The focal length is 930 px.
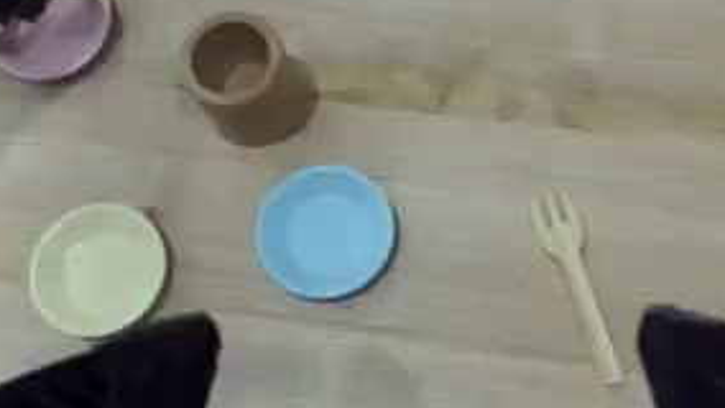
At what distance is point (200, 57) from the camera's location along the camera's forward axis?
529 mm

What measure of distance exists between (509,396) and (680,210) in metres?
0.14

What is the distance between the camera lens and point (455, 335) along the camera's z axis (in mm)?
505

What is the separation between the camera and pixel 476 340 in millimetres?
503

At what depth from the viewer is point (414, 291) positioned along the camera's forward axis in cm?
51.7

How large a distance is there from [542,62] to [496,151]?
0.06 m

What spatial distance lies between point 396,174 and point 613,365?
0.16m

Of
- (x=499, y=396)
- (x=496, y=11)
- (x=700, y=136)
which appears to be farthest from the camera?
(x=496, y=11)

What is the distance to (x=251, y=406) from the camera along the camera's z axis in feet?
1.67

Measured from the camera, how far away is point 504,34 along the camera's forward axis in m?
0.56

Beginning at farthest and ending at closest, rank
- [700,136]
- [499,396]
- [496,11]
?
1. [496,11]
2. [700,136]
3. [499,396]

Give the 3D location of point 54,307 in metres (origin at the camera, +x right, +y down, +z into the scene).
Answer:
(-0.174, 0.059, 0.538)

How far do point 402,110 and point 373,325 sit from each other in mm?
130

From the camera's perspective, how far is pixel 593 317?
1.613 ft

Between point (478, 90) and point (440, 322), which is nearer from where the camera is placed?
point (440, 322)

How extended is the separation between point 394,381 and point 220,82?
196 mm

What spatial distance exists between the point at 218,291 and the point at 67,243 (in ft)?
0.31

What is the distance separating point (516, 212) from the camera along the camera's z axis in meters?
0.52

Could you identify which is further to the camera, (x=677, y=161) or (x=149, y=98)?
(x=149, y=98)

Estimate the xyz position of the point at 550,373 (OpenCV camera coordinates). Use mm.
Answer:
(100, 91, 490)

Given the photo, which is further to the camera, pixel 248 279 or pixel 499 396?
pixel 248 279

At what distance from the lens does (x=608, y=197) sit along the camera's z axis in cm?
51.8

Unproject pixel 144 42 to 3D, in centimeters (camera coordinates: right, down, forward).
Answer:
(-13.5, -10.1, 60.1)
